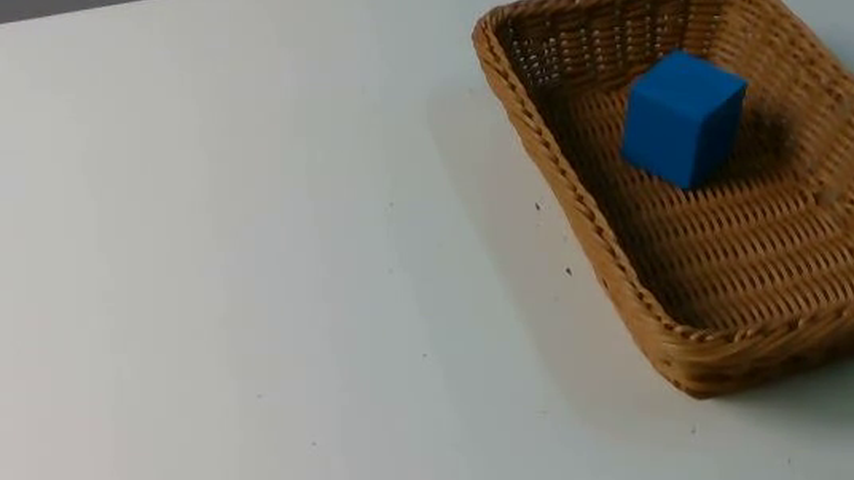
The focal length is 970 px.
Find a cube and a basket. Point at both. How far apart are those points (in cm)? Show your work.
Cube: pixel (682, 115), depth ≈ 54.3 cm
Basket: pixel (560, 193), depth ≈ 51.0 cm
Offset in the image plane ≈ 8.4 cm
Depth offset = 54.3 - 51.0 = 3.3 cm
Distance = √(offset in the image plane² + depth offset²) = √(8.4² + 3.3²) = 9.0 cm
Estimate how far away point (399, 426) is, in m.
0.47
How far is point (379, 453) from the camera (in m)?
0.46
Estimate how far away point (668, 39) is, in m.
0.65
